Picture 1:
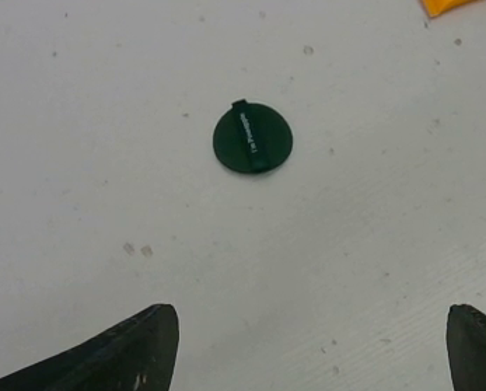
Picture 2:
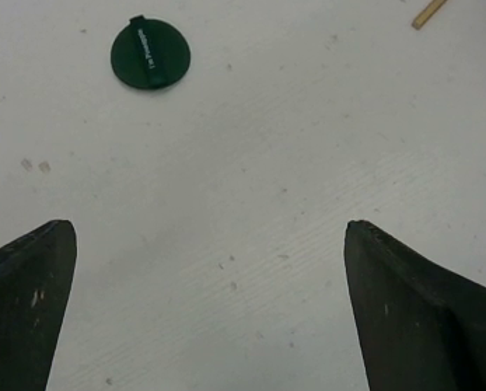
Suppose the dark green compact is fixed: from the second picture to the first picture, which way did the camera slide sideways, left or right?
Left.
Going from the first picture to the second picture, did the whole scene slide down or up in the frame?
Up.
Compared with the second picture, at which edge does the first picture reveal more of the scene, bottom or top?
Top.
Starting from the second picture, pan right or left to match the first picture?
Left.
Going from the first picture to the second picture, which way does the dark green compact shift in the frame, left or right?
Left.
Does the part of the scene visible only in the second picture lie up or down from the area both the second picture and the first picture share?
Down.
